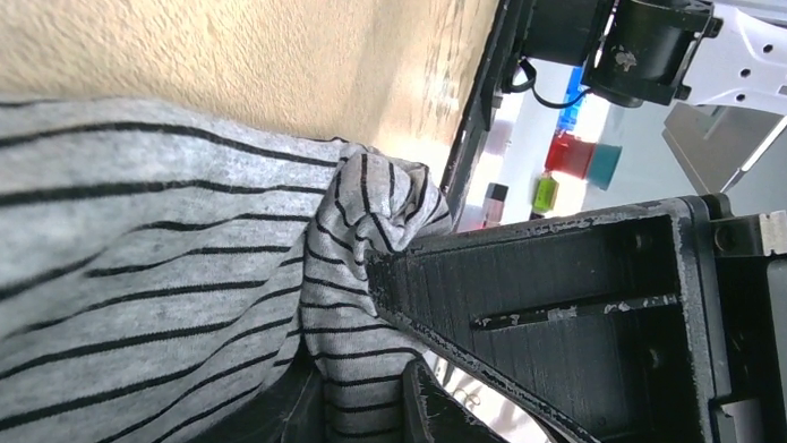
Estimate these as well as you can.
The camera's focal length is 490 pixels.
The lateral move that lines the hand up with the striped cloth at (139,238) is 2.7 cm left.
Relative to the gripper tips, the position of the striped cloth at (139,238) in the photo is higher.
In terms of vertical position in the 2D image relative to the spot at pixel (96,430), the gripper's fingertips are further up.
